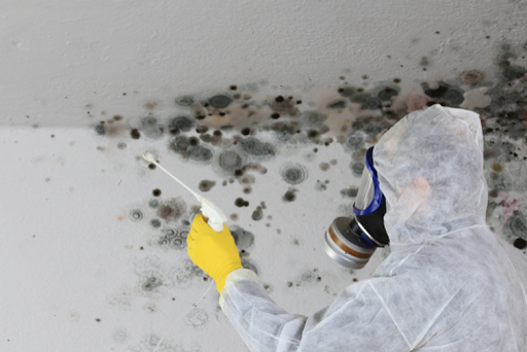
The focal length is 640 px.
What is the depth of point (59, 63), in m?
1.231
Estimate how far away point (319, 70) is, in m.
1.321
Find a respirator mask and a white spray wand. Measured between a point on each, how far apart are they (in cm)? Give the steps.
Respirator mask: pixel (361, 224), depth ≈ 117.5 cm
White spray wand: pixel (205, 203), depth ≈ 118.3 cm
Offset in the image plane ≈ 29.1 cm
Depth offset = 118.3 − 117.5 = 0.8 cm
Straight-line distance = √(offset in the image plane² + depth offset²) = √(29.1² + 0.8²) = 29.1 cm
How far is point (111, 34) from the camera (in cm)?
116.1
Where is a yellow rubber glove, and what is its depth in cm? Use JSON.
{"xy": [212, 250], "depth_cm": 120.1}
